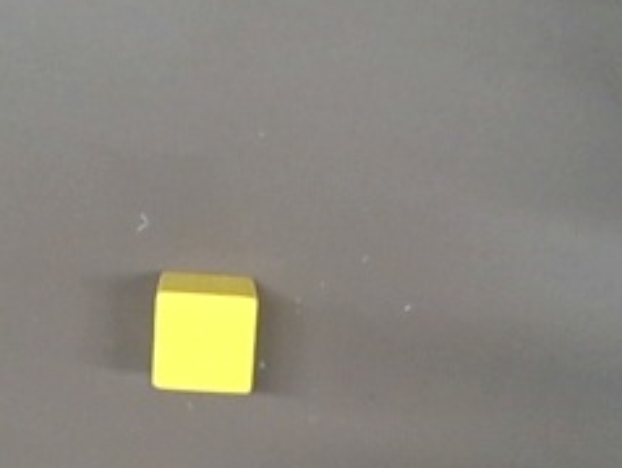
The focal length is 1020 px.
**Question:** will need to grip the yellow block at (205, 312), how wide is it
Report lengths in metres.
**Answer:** Roughly 0.049 metres.

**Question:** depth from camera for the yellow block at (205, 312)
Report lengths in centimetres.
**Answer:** Looks like 49.4 centimetres.

